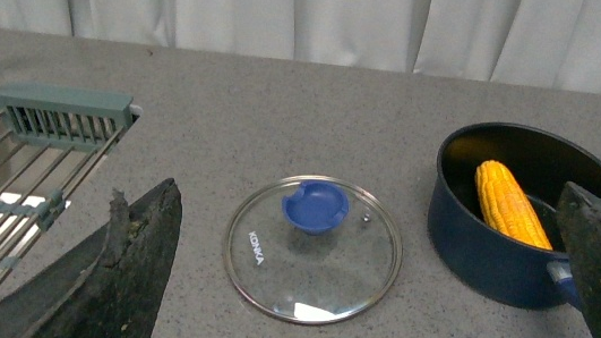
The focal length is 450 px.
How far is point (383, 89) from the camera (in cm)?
69.3
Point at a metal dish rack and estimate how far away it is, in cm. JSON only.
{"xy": [31, 161], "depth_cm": 60.2}
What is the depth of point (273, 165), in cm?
53.2
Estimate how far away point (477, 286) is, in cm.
40.2
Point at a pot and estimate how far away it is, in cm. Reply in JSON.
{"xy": [478, 242], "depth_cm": 37.5}
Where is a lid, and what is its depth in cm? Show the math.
Position in the image: (314, 248)
Opposite edges: (223, 250), (402, 250)
Span in pixels = 402 - 223 = 179 px
Actual span ~ 16.9 cm
Distance from the camera = focal length * actual span / span in pixels = 450 * 16.9 / 179 = 42.5 cm
